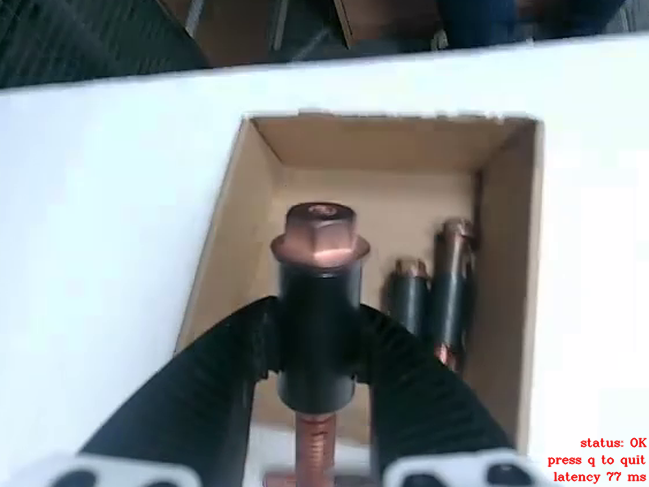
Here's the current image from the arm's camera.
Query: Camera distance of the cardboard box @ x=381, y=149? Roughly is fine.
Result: 282 millimetres
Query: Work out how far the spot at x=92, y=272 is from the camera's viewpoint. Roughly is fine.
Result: 341 millimetres
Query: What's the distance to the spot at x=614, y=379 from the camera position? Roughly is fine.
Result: 230 millimetres
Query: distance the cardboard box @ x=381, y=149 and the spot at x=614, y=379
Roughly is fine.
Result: 158 millimetres
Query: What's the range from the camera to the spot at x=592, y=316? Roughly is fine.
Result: 242 millimetres
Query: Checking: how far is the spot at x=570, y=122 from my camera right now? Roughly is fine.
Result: 282 millimetres
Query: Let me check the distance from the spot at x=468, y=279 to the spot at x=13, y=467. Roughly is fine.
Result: 277 millimetres
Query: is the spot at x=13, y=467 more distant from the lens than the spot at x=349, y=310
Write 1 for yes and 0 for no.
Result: 1
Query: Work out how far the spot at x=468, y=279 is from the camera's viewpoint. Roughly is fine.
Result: 251 millimetres
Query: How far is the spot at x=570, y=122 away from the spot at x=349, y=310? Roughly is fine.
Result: 219 millimetres
